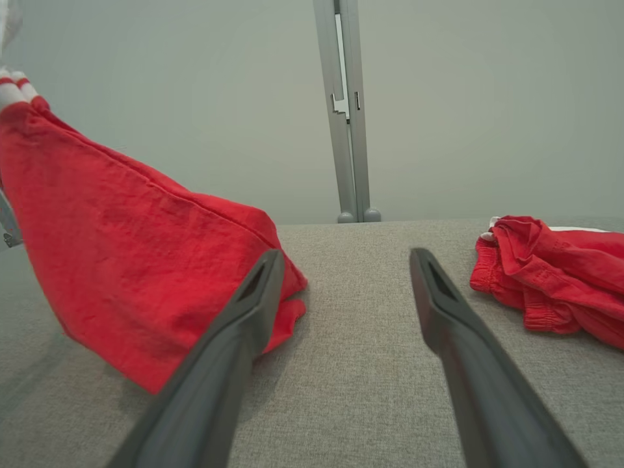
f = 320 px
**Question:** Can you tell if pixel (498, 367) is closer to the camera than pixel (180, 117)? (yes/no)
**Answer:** Yes

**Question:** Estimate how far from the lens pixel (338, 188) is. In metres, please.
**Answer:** 0.691 m

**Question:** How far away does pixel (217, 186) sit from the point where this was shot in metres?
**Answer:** 0.728 m

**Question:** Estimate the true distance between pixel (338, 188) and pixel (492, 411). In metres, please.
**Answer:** 0.647 m

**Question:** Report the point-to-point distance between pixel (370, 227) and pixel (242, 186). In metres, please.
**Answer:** 0.393 m

